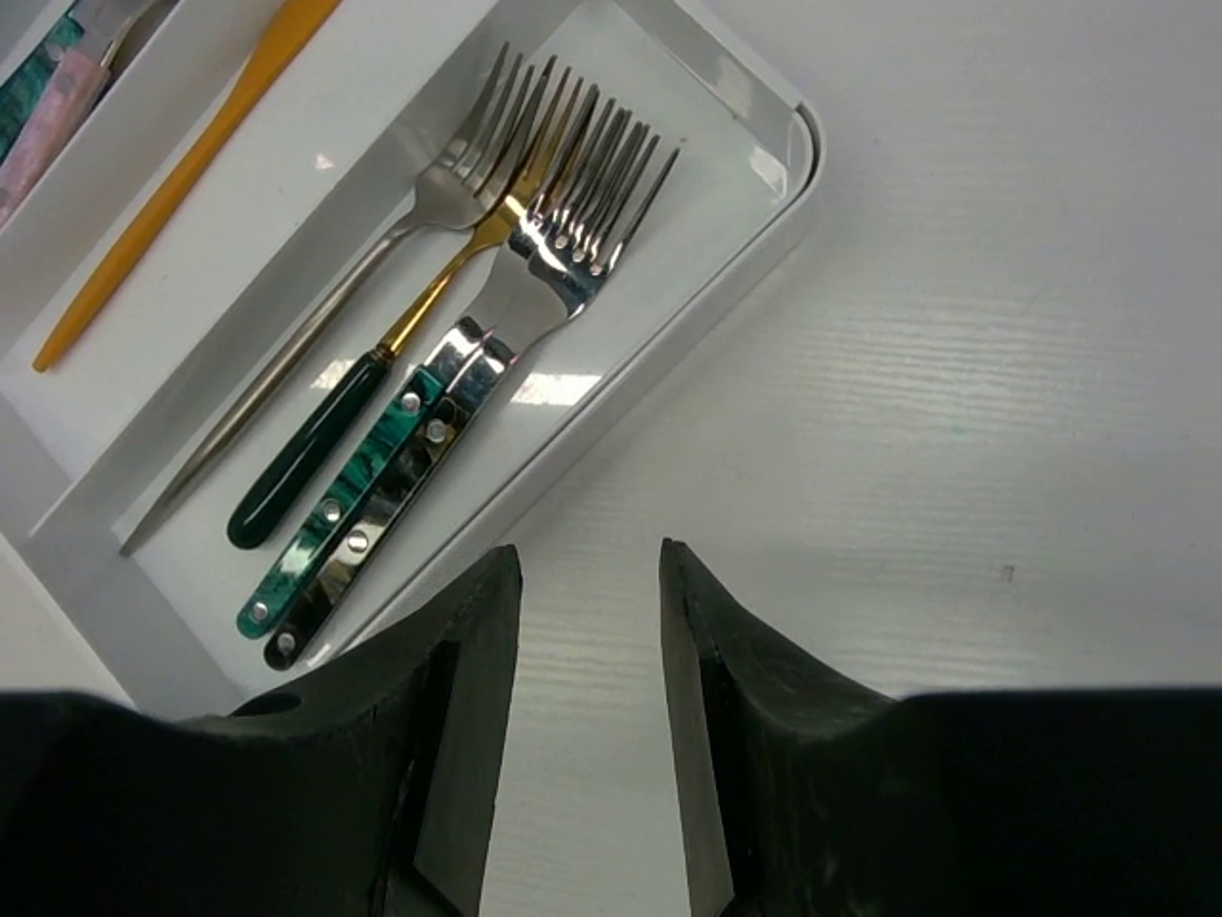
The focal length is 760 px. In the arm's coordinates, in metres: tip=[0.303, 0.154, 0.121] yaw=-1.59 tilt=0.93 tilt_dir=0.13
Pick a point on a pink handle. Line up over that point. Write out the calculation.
Pink handle: pixel (65, 104)
Going straight down, the gripper lands at: (659, 535)
Offset right in the image: about -0.198 m
Offset up in the image: about 0.148 m
Image right, in the arm's axes = (cos(yaw), sin(yaw)) = (cos(-1.59), sin(-1.59)) = (-0.019, -1.000)
Image up, in the arm's axes = (-sin(yaw), cos(yaw)) = (1.000, -0.019)
Move = offset right * image right + offset up * image up = -0.198 * (-0.019, -1.000) + 0.148 * (1.000, -0.019) = (0.152, 0.195) m
Target = tip + move = (0.303, 0.154) + (0.152, 0.195) = (0.455, 0.349) m
Distance to move = sqrt(0.152^2 + 0.195^2) = 0.247 m
Lined up to begin with (within 0.02 m)? 0.247 >= 0.02, so no
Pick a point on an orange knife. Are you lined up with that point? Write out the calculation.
Orange knife: pixel (264, 65)
Going straight down, the gripper lands at: (659, 535)
Offset right in the image: about -0.133 m
Offset up in the image: about 0.162 m
Image right, in the arm's axes = (cos(yaw), sin(yaw)) = (cos(-1.59), sin(-1.59)) = (-0.019, -1.000)
Image up, in the arm's axes = (-sin(yaw), cos(yaw)) = (1.000, -0.019)
Move = offset right * image right + offset up * image up = -0.133 * (-0.019, -1.000) + 0.162 * (1.000, -0.019) = (0.165, 0.130) m
Target = tip + move = (0.303, 0.154) + (0.165, 0.130) = (0.468, 0.284) m
Distance to move = sqrt(0.165^2 + 0.130^2) = 0.210 m
Lined up (within 0.02 m)? 0.210 >= 0.02, so no
